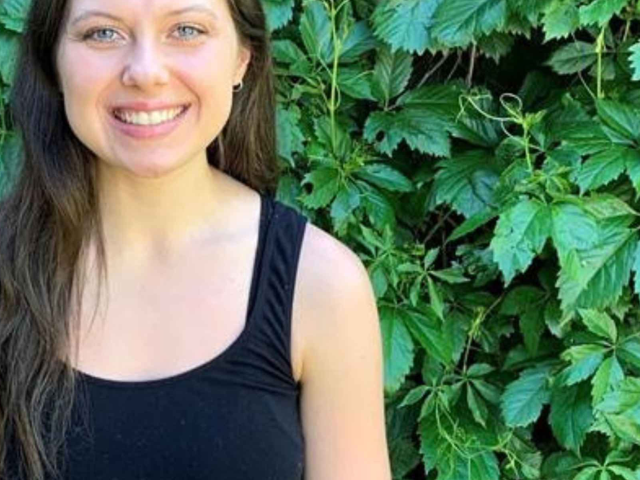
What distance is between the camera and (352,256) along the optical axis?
1536 mm

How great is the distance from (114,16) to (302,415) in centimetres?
46

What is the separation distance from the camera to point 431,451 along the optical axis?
6.44 ft

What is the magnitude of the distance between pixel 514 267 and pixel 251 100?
0.44 m

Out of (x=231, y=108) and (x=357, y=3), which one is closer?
(x=231, y=108)

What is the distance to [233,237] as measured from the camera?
5.00 feet

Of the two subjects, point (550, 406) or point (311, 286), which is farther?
point (550, 406)

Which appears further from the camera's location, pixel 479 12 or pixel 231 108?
pixel 479 12

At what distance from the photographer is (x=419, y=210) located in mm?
2012

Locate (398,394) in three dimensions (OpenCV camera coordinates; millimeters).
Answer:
(108, 214, 2024)

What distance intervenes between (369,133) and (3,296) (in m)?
0.67

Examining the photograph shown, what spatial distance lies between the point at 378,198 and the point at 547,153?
228 mm

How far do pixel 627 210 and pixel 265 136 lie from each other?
0.53 metres

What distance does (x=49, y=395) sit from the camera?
4.71ft

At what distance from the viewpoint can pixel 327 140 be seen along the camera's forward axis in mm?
1962

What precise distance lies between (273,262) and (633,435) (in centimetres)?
65

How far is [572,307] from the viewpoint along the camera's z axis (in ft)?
6.19

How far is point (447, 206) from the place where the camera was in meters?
2.04

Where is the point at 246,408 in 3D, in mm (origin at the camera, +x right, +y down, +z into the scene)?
(-74, 170, 1455)

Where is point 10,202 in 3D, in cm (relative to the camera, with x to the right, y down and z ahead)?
(-33, -4, 152)

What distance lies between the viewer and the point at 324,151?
1.96 metres
